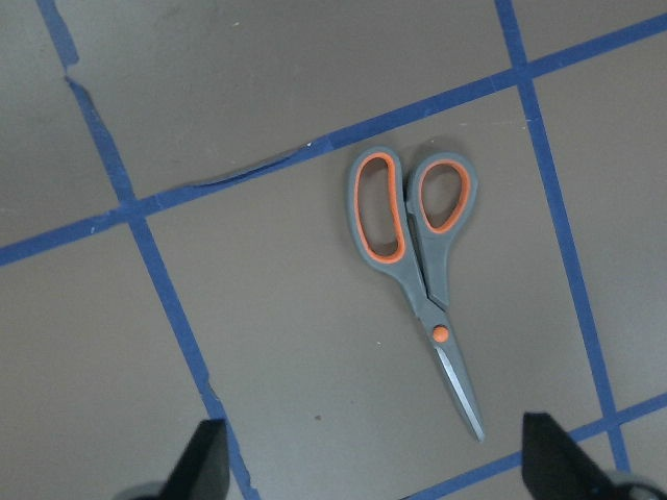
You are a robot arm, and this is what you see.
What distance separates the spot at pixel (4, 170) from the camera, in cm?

The spot at pixel (4, 170) is at a depth of 26.2 centimetres.

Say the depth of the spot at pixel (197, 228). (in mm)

Relative to the camera, the spot at pixel (197, 228) sits at a depth of 278 millimetres.

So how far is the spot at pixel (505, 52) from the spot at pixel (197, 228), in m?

Straight-line distance, the spot at pixel (505, 52) to the spot at pixel (197, 228): 0.206 metres.

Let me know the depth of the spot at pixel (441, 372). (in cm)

The spot at pixel (441, 372) sits 30.7 centimetres from the camera.

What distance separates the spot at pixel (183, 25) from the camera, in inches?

From where the picture was taken, the spot at pixel (183, 25) is about 10.3 inches away.

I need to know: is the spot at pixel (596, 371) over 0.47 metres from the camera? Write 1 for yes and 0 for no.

0

